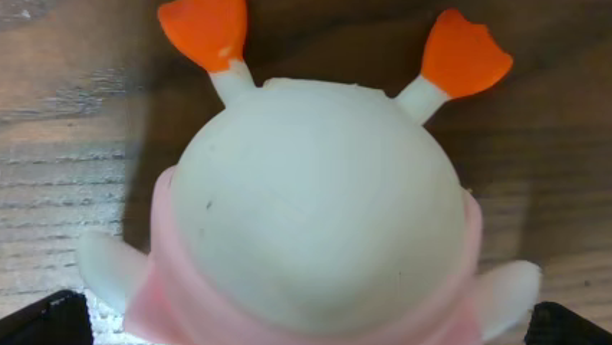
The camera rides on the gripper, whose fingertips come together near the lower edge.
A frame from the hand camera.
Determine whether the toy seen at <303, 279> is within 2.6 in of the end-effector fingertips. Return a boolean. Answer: true
